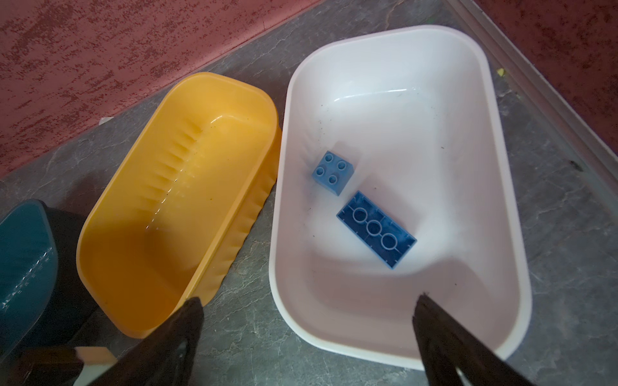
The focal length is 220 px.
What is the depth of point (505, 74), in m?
0.249
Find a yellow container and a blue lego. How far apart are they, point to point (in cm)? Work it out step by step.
Yellow container: at (170, 220), depth ≈ 28.4 cm
Blue lego: at (376, 229), depth ≈ 19.2 cm
Difference across the image ≈ 23.9 cm
Depth difference = 28.4 - 19.2 = 9.2 cm
Distance = sqrt(difference across the image^2 + depth difference^2) = sqrt(23.9^2 + 9.2^2) = 25.6 cm
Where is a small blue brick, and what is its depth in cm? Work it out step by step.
Location: (333, 172)
Opposite edges: (319, 163), (347, 182)
Span in the image = sqrt((347 - 319)^2 + (182 - 163)^2) = 34 px
Actual span ≈ 3.4 cm
Distance = focal length * actual span / span in the image = 220 * 3.4 / 34 = 22.0 cm
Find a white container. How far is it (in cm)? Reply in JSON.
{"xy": [391, 97], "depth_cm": 24.4}
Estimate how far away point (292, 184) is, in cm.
20.2
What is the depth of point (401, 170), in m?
0.221
